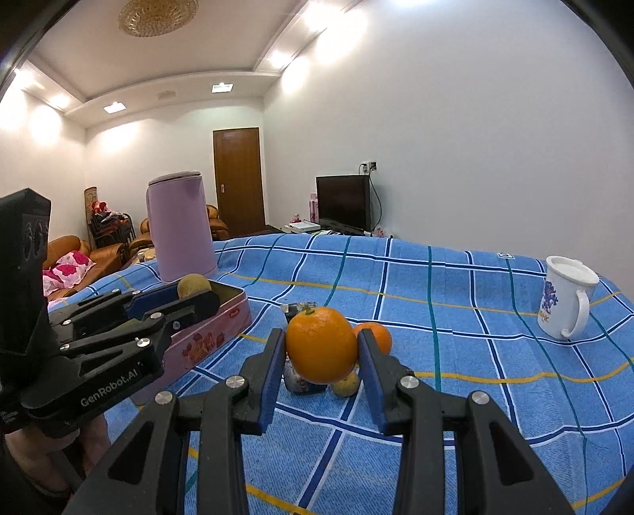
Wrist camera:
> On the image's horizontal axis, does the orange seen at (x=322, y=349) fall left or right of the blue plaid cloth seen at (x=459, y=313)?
left
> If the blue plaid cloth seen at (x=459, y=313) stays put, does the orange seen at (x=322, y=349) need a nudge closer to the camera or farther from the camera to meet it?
farther
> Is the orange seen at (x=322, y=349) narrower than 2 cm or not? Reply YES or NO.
NO
